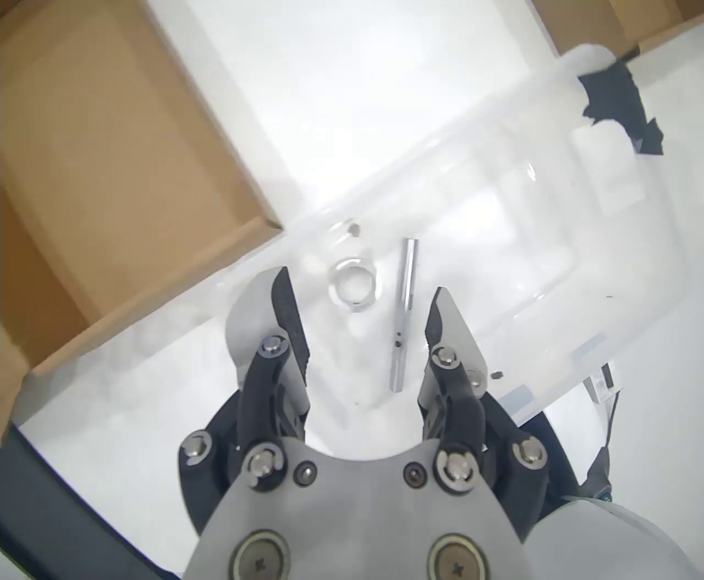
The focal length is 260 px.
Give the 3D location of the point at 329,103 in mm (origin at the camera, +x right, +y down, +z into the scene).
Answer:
(-23, -163, 223)

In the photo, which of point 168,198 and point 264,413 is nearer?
point 264,413

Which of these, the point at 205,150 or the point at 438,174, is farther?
the point at 438,174

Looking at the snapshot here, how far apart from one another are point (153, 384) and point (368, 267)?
241 millimetres

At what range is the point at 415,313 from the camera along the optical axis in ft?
0.865

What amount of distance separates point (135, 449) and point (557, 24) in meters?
0.592

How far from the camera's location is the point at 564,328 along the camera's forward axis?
28.1 cm

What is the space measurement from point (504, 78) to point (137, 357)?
1.445ft

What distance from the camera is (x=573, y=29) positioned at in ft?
0.672

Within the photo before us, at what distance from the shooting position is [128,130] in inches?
8.18

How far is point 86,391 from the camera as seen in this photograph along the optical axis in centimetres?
24.7

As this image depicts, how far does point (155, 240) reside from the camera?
0.225 m

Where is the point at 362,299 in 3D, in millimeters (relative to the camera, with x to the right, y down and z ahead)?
(7, 8, 254)

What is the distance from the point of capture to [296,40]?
21.1 cm

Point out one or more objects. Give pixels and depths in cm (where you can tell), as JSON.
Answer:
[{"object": "slim silver metal rod", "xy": [403, 313], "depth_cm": 25.6}, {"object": "silver metal ring", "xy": [352, 282]}]

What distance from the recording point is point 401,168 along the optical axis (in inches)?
9.38

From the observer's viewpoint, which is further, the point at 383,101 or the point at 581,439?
the point at 581,439

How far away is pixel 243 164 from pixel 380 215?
13.0cm
